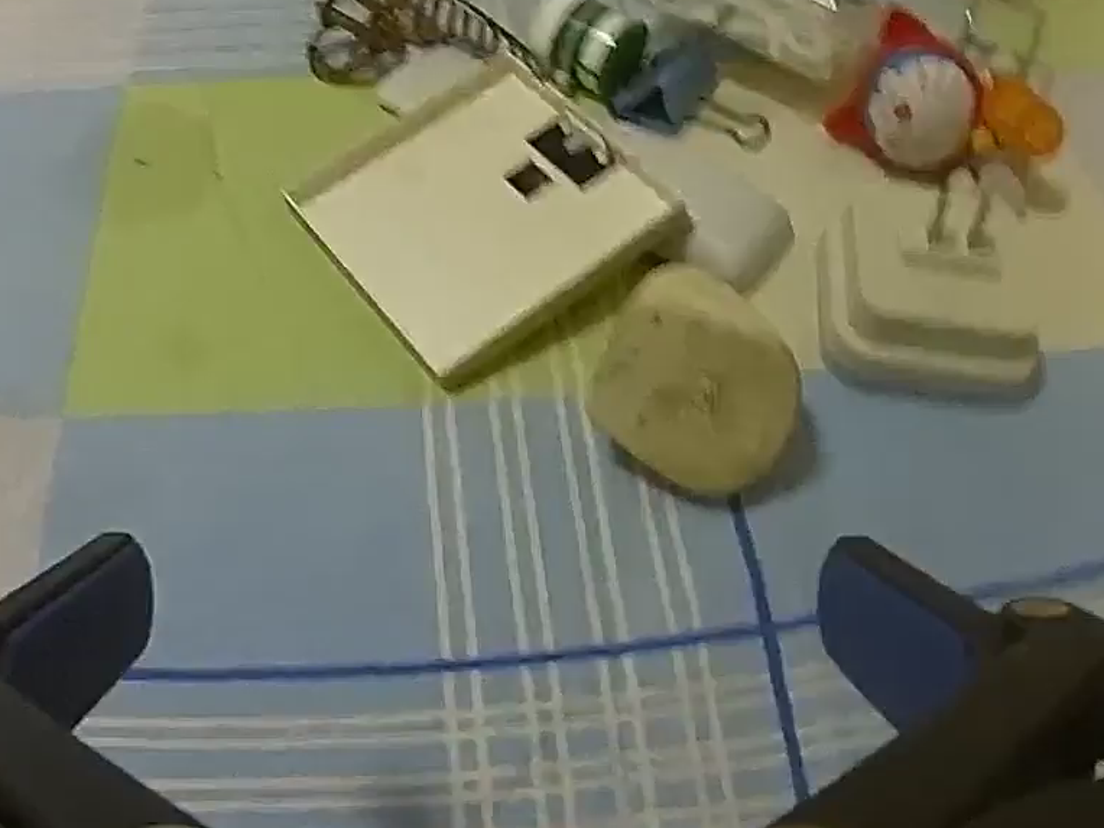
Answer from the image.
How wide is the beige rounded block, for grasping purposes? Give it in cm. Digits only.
5.1
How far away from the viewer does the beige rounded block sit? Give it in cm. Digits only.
25.4
